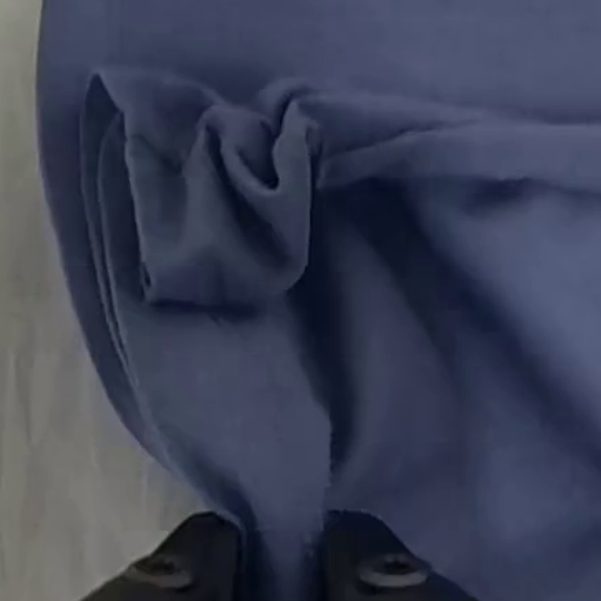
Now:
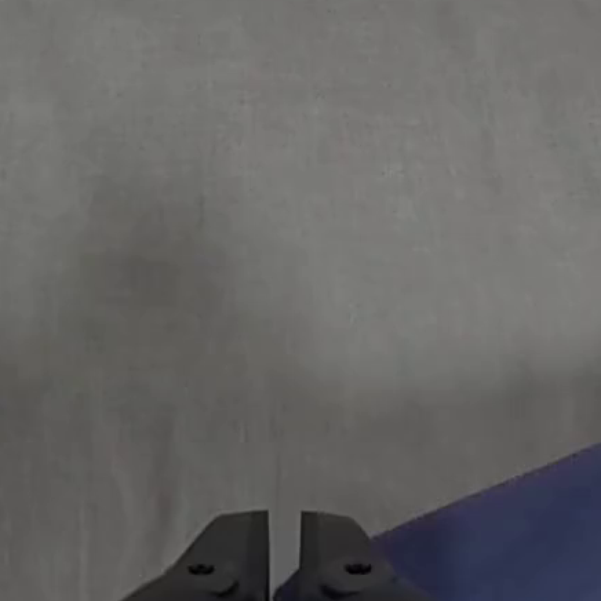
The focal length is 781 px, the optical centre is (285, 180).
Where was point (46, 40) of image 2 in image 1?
out of view
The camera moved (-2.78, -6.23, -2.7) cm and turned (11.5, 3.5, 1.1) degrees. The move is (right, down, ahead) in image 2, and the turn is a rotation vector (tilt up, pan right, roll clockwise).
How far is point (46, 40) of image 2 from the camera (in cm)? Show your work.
In image 1: out of view, so can't triangulate
Depth ≈ 29.9 cm
